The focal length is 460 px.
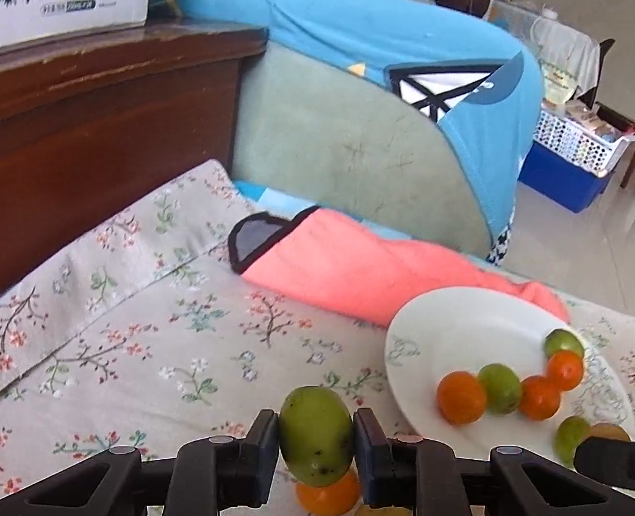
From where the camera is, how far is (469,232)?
0.469 meters

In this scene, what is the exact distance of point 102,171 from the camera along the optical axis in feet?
1.060

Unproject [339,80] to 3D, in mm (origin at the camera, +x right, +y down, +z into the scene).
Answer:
(22, -185, 451)

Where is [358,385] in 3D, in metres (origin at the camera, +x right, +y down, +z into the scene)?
(0.026, 0.081, 0.281)

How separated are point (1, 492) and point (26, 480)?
0.056 feet

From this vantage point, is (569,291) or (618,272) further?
(618,272)

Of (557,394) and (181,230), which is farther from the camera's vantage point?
(181,230)

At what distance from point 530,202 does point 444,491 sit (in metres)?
1.748

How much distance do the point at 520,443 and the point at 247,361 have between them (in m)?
0.183

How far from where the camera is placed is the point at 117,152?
0.333 m

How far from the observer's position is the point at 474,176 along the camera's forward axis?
17.10 inches

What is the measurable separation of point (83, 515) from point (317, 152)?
465mm

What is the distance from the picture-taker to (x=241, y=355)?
28.5 centimetres

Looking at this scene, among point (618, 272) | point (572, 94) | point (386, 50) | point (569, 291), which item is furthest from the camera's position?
point (572, 94)

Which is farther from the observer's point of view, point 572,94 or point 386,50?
point 572,94

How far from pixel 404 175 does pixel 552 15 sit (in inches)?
93.27

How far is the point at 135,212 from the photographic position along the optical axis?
0.349 meters

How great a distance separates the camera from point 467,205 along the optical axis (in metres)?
0.454

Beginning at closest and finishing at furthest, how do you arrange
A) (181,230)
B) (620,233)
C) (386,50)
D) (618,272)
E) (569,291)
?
(181,230) → (386,50) → (569,291) → (618,272) → (620,233)

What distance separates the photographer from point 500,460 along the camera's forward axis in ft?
0.285

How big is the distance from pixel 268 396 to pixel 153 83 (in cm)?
26.1

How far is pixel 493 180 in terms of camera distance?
432 mm

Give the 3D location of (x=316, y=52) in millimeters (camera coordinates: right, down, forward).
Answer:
(-2, -217, 444)
